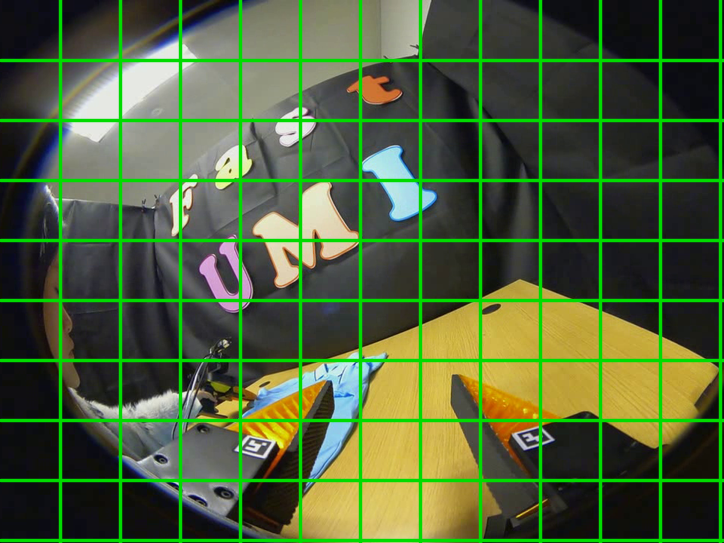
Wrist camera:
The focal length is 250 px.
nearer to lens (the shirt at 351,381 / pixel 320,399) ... Pixel 320,399.
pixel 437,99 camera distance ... 0.701 metres.
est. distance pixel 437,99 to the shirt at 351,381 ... 1.133 metres.
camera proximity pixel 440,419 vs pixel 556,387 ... Pixel 556,387.
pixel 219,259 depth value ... 0.891 metres.
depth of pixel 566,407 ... 0.127 metres.
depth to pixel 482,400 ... 0.095 metres.
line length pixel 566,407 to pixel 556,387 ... 0.041 metres.
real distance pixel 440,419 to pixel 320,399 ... 0.200 metres.
